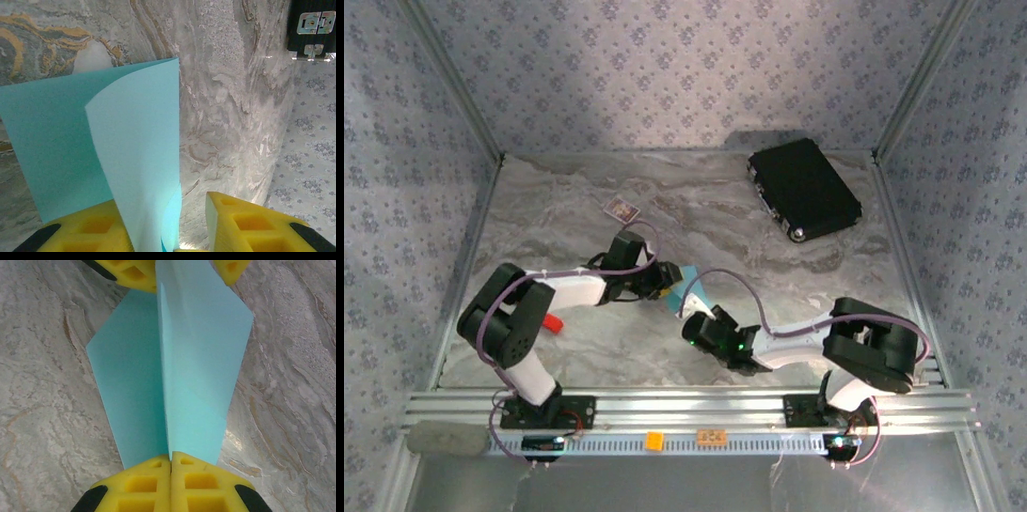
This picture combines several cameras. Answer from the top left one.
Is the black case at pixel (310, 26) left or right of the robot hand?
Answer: right
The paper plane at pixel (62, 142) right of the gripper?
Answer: no
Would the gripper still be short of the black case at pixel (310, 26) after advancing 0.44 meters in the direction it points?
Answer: no
